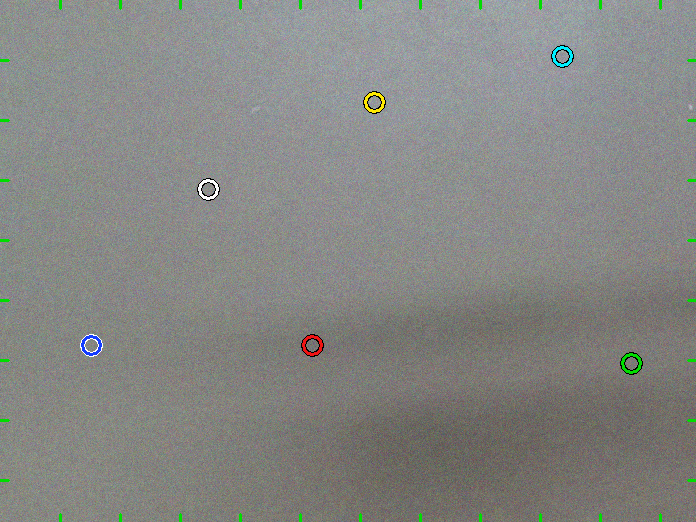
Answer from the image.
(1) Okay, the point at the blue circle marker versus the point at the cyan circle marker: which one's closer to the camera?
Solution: the point at the cyan circle marker
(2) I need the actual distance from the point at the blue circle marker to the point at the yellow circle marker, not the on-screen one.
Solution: about 9.9 in
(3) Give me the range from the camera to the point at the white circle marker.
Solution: about 22.5 in
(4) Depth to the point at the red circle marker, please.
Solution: about 22.7 in
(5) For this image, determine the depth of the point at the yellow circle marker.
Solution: about 21.4 in
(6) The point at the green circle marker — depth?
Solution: about 21.4 in
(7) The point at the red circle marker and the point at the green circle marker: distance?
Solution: about 8.3 in
